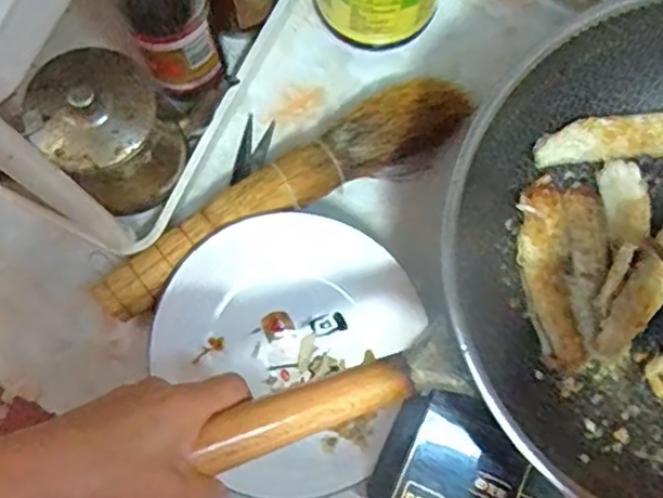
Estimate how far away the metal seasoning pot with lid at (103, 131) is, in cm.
46.0
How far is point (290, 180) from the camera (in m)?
0.48
